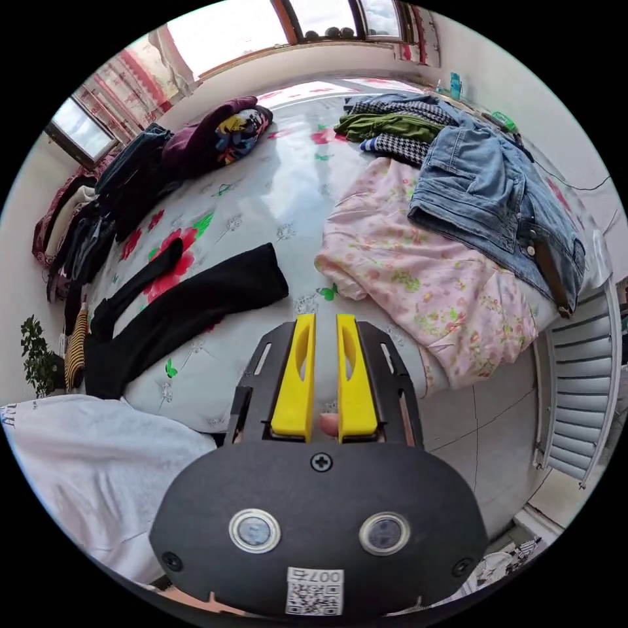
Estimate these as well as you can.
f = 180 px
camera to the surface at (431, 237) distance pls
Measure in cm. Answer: Roughly 25 cm from the viewpoint.
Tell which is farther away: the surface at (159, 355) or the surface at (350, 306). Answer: It would be the surface at (159, 355).
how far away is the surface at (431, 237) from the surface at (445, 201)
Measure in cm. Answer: roughly 8 cm
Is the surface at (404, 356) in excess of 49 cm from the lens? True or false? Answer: false
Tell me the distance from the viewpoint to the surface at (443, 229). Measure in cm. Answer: Its depth is about 24 cm.
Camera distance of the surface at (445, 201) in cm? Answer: Roughly 23 cm from the viewpoint.
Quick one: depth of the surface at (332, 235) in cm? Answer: It's roughly 25 cm from the lens.
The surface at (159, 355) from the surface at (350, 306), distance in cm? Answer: That's roughly 39 cm.
